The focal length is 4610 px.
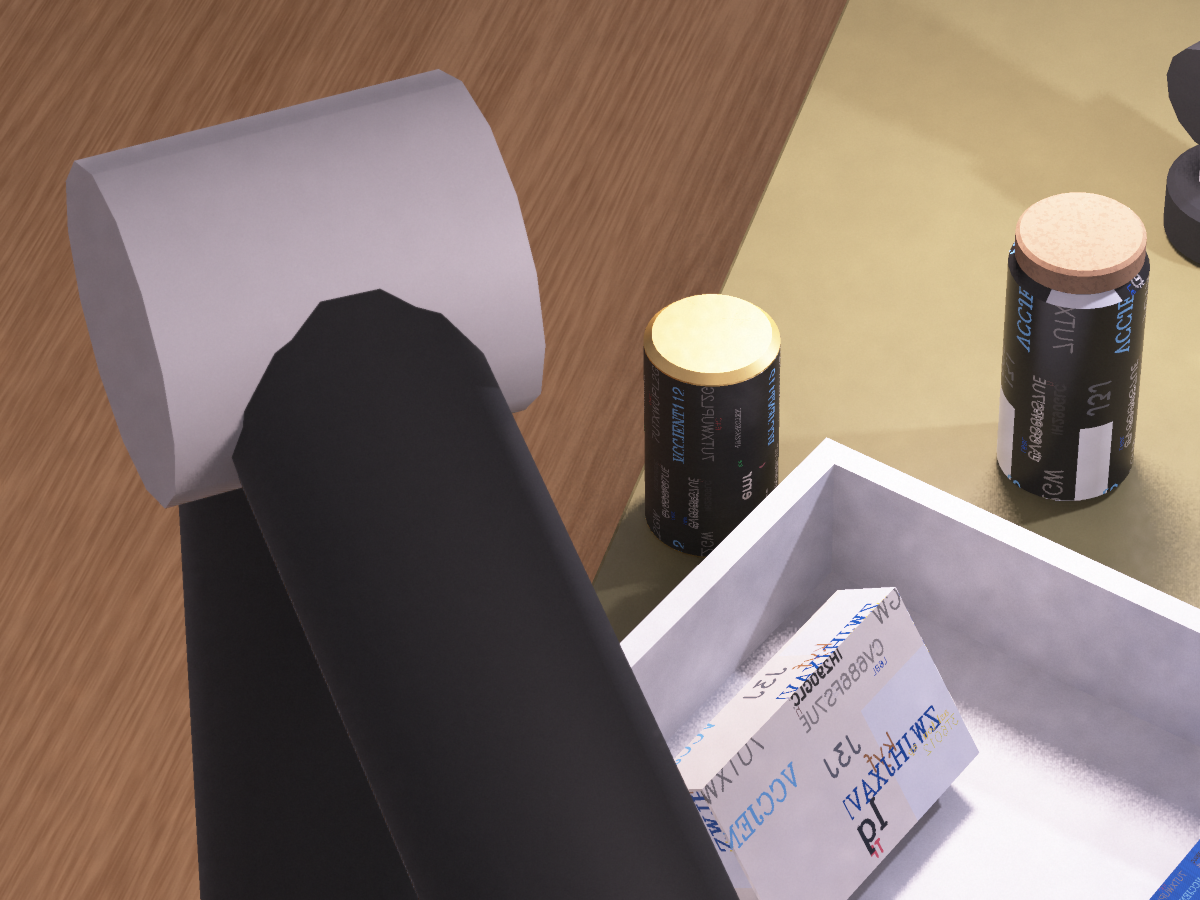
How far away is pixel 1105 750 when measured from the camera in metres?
2.170

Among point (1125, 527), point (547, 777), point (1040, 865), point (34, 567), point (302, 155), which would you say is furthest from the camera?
point (34, 567)

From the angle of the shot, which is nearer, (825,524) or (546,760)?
(546,760)

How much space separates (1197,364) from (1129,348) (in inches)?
5.76

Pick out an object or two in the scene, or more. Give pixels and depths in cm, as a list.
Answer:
- box (827, 753): 207.5 cm

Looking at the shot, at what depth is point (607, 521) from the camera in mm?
3363

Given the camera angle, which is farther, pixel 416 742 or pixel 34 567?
pixel 34 567

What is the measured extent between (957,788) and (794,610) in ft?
0.460

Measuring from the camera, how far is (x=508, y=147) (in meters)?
3.687

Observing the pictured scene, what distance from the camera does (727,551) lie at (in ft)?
7.119

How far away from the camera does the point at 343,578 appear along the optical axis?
1.210 metres

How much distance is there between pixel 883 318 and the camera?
2407 millimetres

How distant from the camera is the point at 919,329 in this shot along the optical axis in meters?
2.400

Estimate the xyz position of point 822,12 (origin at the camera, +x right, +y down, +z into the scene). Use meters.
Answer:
(0.184, -0.362, 3.813)

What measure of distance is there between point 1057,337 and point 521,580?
3.463 ft

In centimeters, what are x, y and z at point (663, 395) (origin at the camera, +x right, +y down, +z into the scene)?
(3.0, -2.6, 221.0)

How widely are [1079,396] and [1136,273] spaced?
71 millimetres

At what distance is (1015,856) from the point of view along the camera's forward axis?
2121 mm
